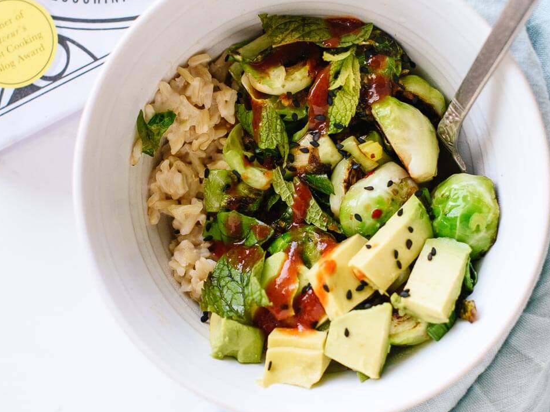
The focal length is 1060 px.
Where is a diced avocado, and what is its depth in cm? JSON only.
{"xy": [393, 245], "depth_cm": 37.6}
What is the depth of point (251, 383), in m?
0.381
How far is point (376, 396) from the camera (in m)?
0.369
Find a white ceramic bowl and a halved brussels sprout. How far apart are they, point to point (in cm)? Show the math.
White ceramic bowl: pixel (229, 22), depth ≈ 39.5 cm
Halved brussels sprout: pixel (409, 136), depth ≈ 38.4 cm
Difference across the image ≈ 7.9 cm
Depth difference = 39.5 − 38.4 = 1.1 cm
Distance = √(difference across the image² + depth difference²) = √(7.9² + 1.1²) = 8.0 cm
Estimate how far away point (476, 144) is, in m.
0.391
